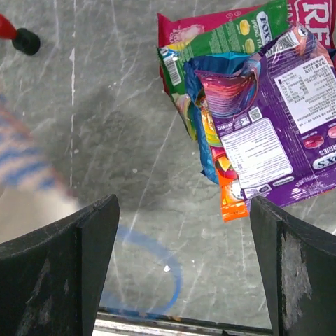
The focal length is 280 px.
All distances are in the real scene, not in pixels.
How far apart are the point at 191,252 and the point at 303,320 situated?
342 millimetres

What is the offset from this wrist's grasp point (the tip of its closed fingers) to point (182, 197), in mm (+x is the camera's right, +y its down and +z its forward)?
(11, 29, 269)

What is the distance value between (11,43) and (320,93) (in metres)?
0.534

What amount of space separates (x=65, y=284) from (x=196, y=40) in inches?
12.73

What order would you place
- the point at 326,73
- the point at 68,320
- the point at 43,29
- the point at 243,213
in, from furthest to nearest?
the point at 43,29
the point at 243,213
the point at 326,73
the point at 68,320

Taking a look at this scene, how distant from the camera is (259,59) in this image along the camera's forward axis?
248 mm

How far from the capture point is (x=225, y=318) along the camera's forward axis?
1.299 ft

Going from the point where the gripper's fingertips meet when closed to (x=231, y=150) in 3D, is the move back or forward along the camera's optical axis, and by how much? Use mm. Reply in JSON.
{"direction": "forward", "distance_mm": 132}

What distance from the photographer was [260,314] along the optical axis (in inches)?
14.95

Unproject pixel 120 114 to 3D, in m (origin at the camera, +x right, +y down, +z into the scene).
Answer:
(-0.075, -0.086, 0.453)

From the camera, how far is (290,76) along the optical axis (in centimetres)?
25.2

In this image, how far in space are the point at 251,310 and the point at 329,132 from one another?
27.7cm

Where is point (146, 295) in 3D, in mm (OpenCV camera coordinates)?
(-33, 200, 435)

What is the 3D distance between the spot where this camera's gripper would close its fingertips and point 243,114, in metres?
0.149

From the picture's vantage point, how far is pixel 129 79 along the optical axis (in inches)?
17.65

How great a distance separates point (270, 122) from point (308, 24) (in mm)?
157

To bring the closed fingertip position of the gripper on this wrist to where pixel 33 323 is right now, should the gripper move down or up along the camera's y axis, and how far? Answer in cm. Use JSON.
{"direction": "down", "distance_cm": 2.5}

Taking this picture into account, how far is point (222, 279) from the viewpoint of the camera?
39.8 cm

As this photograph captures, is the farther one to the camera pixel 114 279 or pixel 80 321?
pixel 114 279

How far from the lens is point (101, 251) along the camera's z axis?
121mm

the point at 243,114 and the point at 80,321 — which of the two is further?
the point at 243,114

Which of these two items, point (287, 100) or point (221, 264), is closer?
point (287, 100)

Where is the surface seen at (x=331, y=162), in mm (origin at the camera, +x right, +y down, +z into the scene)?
(159, -5, 253)

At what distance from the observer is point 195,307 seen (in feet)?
1.345

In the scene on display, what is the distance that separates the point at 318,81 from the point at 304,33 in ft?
0.147

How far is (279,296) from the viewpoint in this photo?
0.327 feet

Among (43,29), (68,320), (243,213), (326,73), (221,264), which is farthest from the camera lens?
(43,29)
